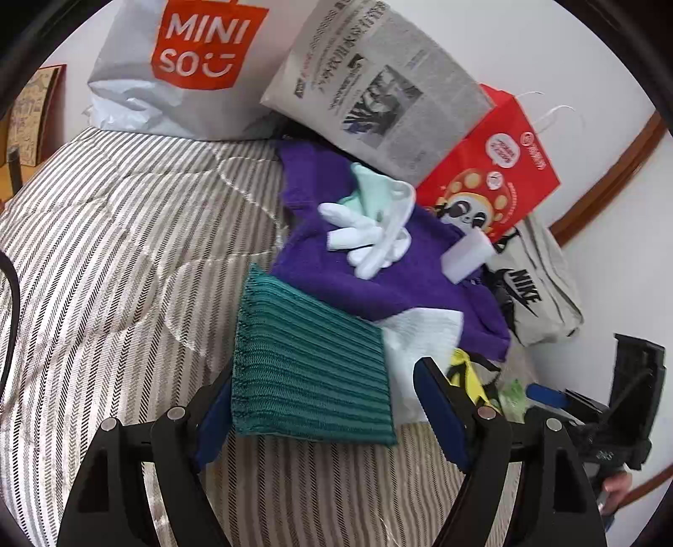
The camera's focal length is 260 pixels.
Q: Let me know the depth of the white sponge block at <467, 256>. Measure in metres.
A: 0.327m
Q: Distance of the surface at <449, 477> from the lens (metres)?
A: 0.170m
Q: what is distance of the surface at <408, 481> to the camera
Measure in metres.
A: 0.149m
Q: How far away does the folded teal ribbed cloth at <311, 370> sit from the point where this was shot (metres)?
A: 0.123m
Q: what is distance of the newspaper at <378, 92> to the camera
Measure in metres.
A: 0.235m
